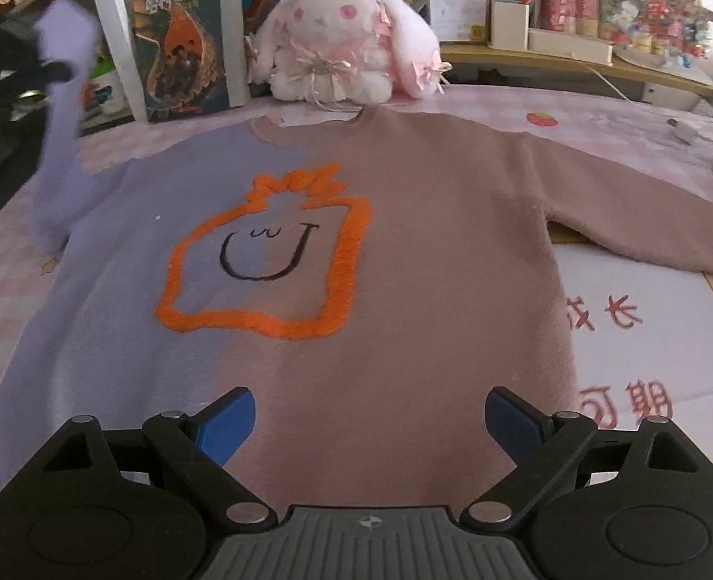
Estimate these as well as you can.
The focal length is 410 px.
The range from the camera to the large book @ <182, 36> is 0.434m.
The z-distance from the camera to the point at <462, 267> is 0.241m.
Measured from the camera, the sweater @ <381, 279> is 0.242m away.
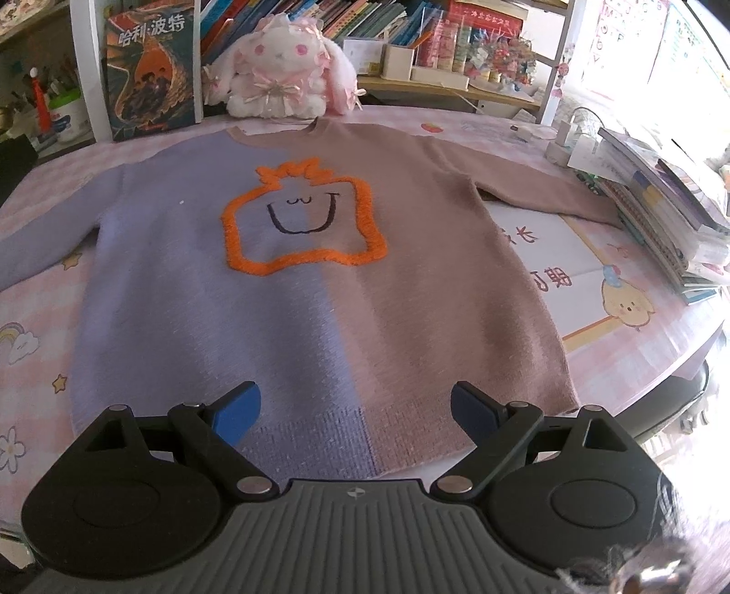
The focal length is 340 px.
The range from the camera to the ribbed hem @ <365, 439> is 0.172m.
The z-distance from the camera to the fuzzy two-tone knit sweater @ <292, 293> is 0.229m.
Measured from the camera, the point at <185, 397> is 0.174m away.
